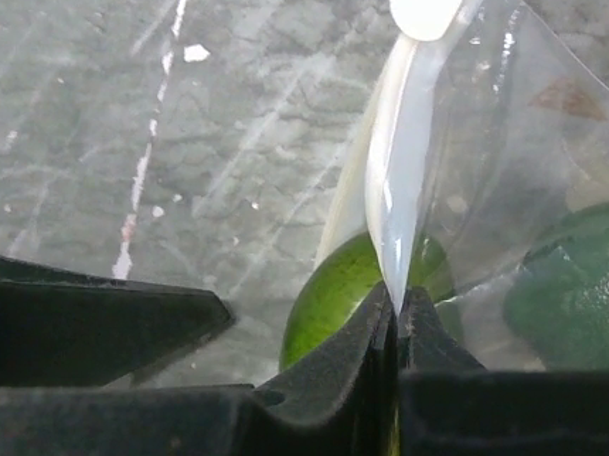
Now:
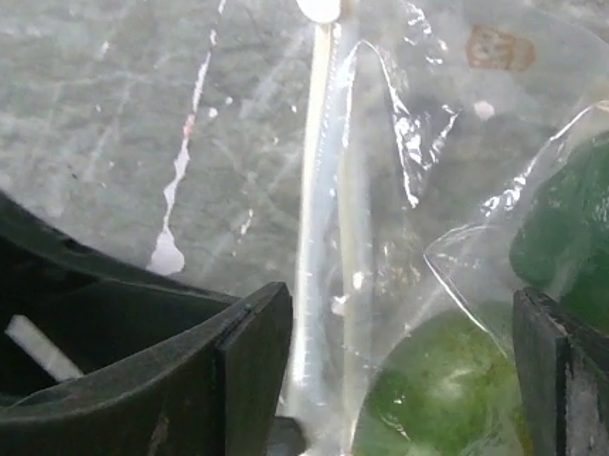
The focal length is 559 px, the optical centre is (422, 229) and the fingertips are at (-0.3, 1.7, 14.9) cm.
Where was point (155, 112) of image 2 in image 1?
[84, 212]
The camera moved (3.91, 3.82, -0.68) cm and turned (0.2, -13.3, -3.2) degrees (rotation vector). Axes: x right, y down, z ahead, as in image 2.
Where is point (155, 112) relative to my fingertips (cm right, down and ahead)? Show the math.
In image 1: (84, 212)
Lens distortion: small
With the camera's turn undone = (84, 212) rotated by (-0.2, 13.3, 3.2) degrees = (243, 202)
Shift in y = 202 - 112 = 90 px
Pixels from centre = 202 - 229 = -27 px
Depth = (focal length * move down - pixels from centre * move ahead) / shift = (559 * 3.82 - (-27) * (-0.68)) / 90 = (2135.38 - 18.36) / 90 = 2117.02 / 90 = 23.5 cm
Right of the camera = (x - centre x) * depth / focal length = (155 - 422) * 23.5 / 559 = -11.2 cm
Down from the camera = (y - centre y) * depth / focal length = (112 - 229) * 23.5 / 559 = -4.9 cm
Offset = (right, down, depth) - fingertips = (-11.2, -4.9, 23.5) - (-0.3, 1.7, 14.9) = (-10.9, -6.6, 8.6) cm
Is that point where the fingertips would close? no
